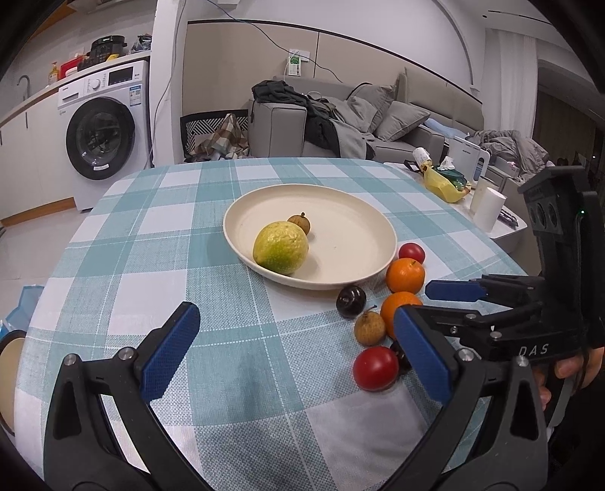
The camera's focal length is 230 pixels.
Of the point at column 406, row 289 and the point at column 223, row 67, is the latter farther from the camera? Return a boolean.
true
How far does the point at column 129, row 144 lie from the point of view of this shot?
Somewhere near 91.8 cm.
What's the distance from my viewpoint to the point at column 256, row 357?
15.2 cm or so.
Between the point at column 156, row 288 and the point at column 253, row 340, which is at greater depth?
The point at column 156, row 288 is deeper.
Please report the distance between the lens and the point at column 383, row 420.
That's 11.3 cm.
